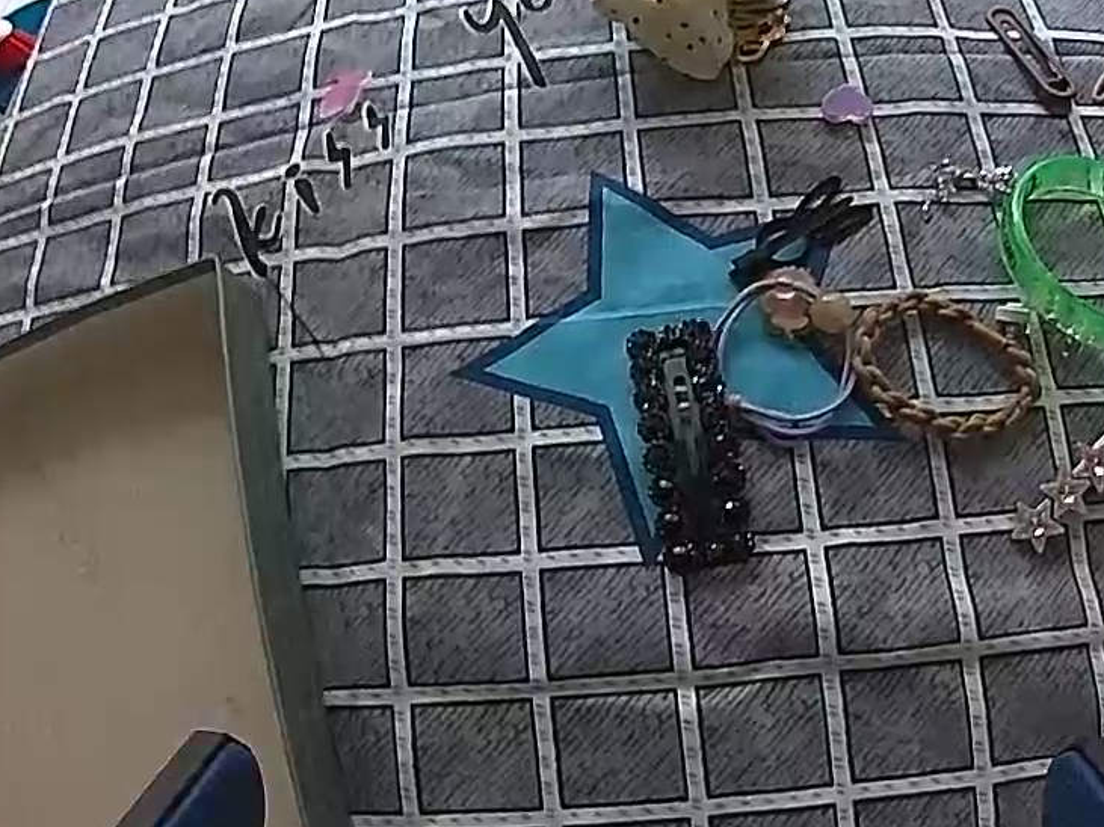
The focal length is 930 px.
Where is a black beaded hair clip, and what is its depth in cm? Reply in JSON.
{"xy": [675, 371], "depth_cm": 29.6}
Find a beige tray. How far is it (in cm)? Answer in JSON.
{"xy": [62, 589], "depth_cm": 28.7}
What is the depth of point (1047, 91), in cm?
31.3
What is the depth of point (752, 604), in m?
0.275
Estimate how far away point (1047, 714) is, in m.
0.260
